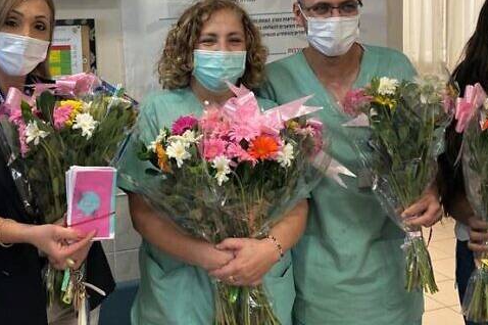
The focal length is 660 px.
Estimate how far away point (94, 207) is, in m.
1.372
